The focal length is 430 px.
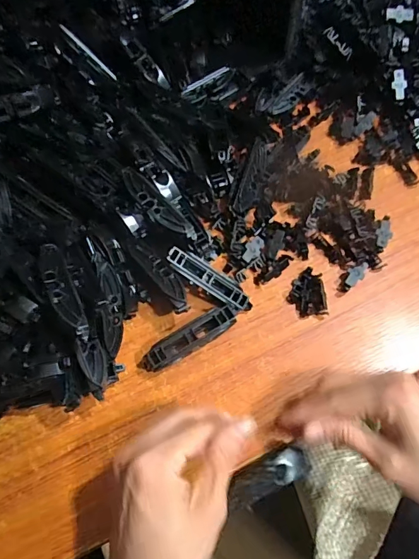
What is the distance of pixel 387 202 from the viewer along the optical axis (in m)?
0.391

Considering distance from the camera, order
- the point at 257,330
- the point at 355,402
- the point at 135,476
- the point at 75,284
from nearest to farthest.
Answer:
the point at 135,476 < the point at 355,402 < the point at 75,284 < the point at 257,330

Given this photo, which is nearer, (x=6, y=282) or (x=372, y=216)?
(x=6, y=282)

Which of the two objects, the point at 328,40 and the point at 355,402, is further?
the point at 328,40

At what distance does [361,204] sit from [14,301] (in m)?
0.301

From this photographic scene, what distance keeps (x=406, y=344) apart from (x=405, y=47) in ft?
0.879

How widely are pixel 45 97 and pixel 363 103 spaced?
0.297 metres

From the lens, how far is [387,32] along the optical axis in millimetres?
400

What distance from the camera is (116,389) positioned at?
1.081 feet

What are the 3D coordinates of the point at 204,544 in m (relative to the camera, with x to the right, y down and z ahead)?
(-0.003, 0.141, 0.229)

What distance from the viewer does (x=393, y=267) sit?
366mm

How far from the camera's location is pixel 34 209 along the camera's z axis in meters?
0.332

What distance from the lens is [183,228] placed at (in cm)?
33.0

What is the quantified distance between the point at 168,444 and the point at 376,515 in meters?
0.225

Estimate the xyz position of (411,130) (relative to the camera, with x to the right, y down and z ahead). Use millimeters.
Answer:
(193, -143, 412)

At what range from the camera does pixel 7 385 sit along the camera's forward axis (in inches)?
11.57

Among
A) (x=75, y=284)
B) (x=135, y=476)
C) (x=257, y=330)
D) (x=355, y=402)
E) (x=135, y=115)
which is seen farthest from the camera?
(x=135, y=115)

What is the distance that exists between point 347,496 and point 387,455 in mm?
152

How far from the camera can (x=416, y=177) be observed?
401mm

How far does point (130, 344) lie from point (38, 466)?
108mm

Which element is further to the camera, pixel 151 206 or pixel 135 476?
pixel 151 206

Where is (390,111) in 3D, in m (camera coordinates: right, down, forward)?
(0.174, -0.160, 0.413)

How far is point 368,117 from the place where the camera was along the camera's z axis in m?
0.421
